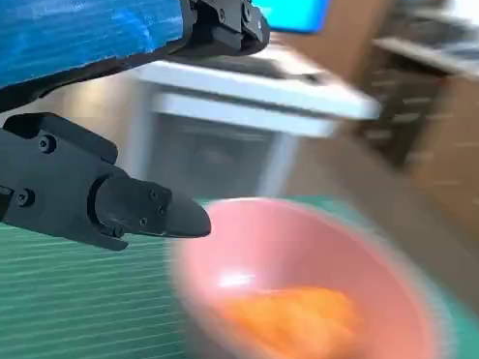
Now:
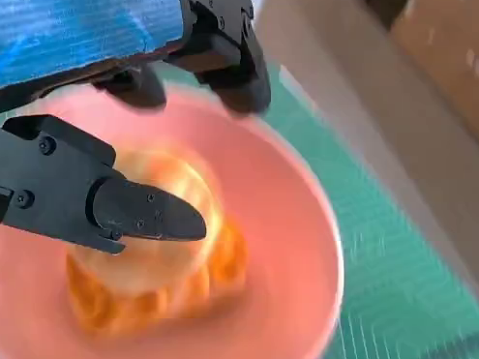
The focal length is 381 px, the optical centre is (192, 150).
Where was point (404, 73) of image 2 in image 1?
[433, 220]
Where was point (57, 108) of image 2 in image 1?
[218, 205]
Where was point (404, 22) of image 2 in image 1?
[425, 173]
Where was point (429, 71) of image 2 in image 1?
[459, 218]
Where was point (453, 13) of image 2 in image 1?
[470, 165]
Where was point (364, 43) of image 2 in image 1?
[389, 191]
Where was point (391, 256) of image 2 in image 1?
[470, 353]
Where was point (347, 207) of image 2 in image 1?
hidden
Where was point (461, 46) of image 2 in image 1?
out of view
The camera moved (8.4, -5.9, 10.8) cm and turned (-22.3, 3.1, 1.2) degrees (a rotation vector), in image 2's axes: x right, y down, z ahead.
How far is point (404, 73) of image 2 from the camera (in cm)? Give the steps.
In image 1: (433, 220)
Lens distortion: small
Corrected for the turn = (433, 220) rotated by (22.3, -3.1, -1.2) degrees = (406, 65)
Disparity in y = 65 - 73 = -8 px, too small to triangulate
Estimated depth ~ 241.2 cm
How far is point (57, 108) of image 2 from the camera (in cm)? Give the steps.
In image 1: (218, 205)
Lens distortion: small
Corrected for the turn = (218, 205) rotated by (22.3, -3.1, -1.2) degrees = (197, 54)
Disparity in x = 197 - 57 = 140 px
Pixels from centre = 197 - 192 = 5 px
Depth = (focal length * move right - pixels from centre * move ahead) / disparity = (381 * 8.4 - 5 * 10.8) / 140 = (3200.4 - 54) / 140 = 3146.4 / 140 = 22.5 cm
